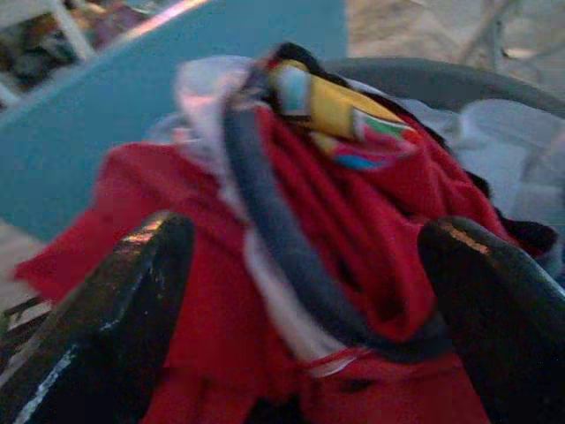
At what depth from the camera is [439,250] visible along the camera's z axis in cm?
9.3

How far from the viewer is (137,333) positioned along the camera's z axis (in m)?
0.07

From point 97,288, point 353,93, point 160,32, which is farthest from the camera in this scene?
point 160,32

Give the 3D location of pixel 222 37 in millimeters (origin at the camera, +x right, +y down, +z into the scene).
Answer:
(-53, -152, 311)

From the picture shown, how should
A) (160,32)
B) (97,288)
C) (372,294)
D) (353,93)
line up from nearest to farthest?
(97,288) < (372,294) < (353,93) < (160,32)

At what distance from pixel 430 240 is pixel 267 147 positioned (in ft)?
0.26

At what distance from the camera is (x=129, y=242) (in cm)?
7.8

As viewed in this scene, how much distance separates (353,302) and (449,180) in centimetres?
7.2

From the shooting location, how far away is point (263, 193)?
136 millimetres

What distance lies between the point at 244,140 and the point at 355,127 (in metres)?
0.05

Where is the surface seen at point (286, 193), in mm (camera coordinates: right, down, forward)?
(1, -7, 150)

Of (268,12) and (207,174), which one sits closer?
(207,174)

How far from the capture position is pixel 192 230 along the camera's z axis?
10.1 cm

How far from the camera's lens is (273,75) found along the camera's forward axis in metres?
0.17

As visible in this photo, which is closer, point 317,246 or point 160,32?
point 317,246

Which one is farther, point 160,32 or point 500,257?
point 160,32

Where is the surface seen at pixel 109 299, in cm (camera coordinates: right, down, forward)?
(-3.1, 1.6, 6.2)

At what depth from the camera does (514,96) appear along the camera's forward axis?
226 mm

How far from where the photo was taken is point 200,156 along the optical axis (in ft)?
0.52

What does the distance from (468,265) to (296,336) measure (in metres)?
0.07

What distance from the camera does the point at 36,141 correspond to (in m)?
0.27

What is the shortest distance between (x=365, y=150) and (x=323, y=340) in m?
0.08

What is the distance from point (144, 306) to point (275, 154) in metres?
0.10
